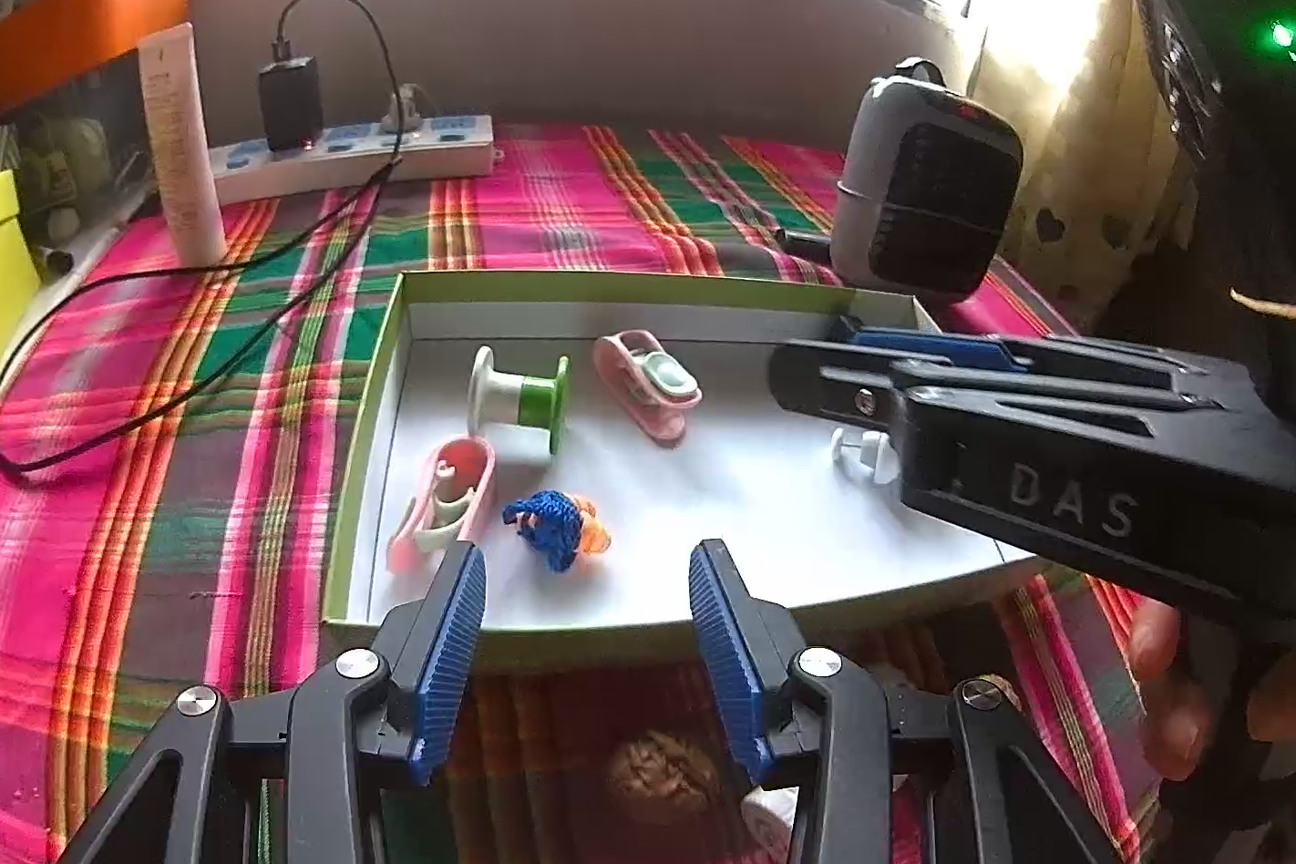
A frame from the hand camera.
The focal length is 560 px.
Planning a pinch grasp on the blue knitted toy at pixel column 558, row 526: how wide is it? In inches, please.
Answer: ~0.9 in
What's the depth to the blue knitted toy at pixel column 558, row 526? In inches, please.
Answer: ~6.2 in
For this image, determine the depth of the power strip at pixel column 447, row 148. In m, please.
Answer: ~0.349 m
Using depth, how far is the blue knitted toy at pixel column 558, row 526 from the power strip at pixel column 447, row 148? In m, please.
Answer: ~0.300 m
